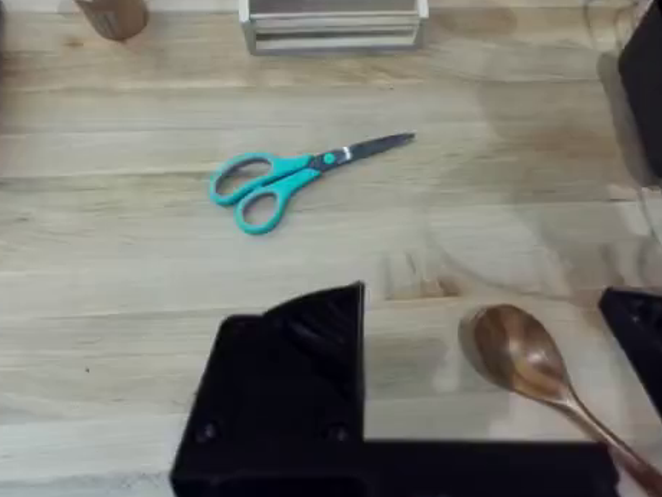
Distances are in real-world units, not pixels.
the spot at (451, 215)–the spot at (298, 124) distance - 0.181 m.
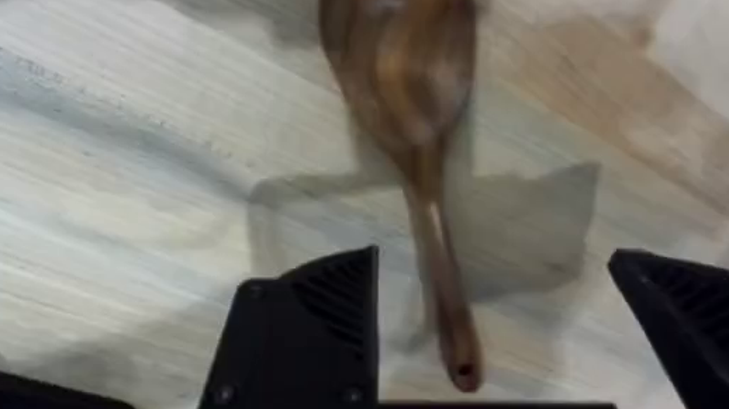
the spot at (140, 257)–the spot at (234, 55) distance - 0.107 m.
